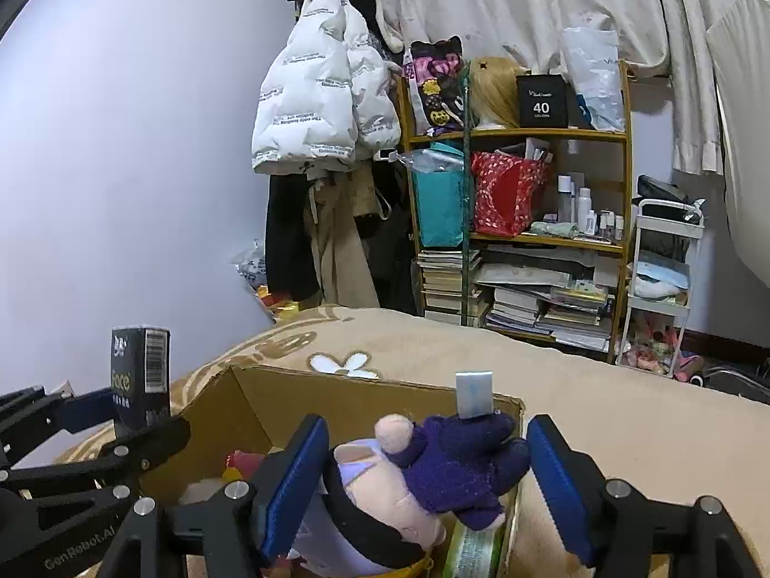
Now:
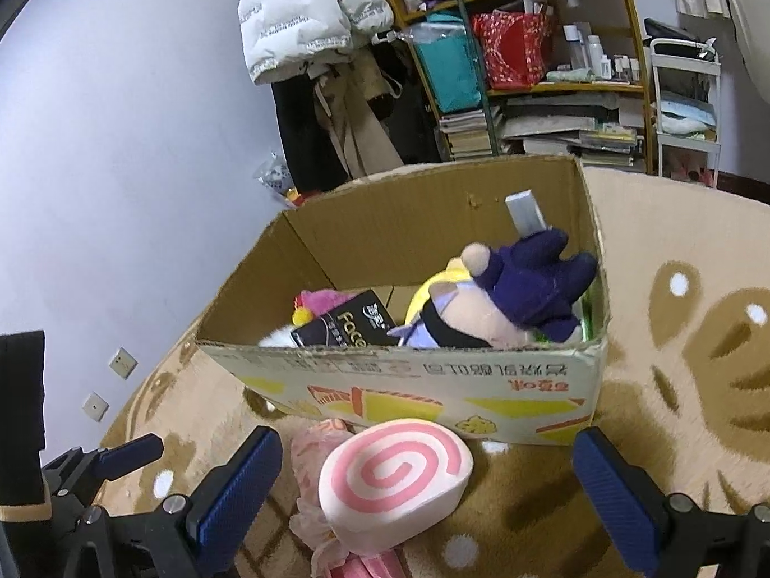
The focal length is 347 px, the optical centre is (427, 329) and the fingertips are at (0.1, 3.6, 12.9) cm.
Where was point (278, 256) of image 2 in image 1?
[219, 409]
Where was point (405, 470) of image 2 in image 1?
out of view
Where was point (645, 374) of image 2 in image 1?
out of view
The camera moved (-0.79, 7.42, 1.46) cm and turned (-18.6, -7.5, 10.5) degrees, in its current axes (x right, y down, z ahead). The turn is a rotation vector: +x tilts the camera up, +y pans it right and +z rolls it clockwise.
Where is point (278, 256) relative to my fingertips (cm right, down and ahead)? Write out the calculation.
Same point in image 1: (219, 409)
Lens distortion: too large to triangulate
Depth: about 27.2 cm
Right of the camera: about -12.7 cm
Down from the camera: about -6.3 cm
Offset = (right, down, depth) - fingertips = (-12.7, -6.3, 27.2) - (0.1, 3.6, 12.9) = (-12.8, -9.9, 14.3) cm
Would the fingertips close on that exact spot? no
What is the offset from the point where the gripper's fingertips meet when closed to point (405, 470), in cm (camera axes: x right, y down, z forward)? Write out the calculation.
Same point in image 1: out of view, so can't triangulate
Depth: about 15.8 cm
Right of the camera: about -1.1 cm
Down from the camera: about 6.8 cm
Offset = (right, down, depth) - fingertips = (-1.1, 6.8, 15.8) - (0.1, 3.6, 12.9) = (-1.2, 3.2, 2.9) cm
Would the fingertips close on that exact spot? no
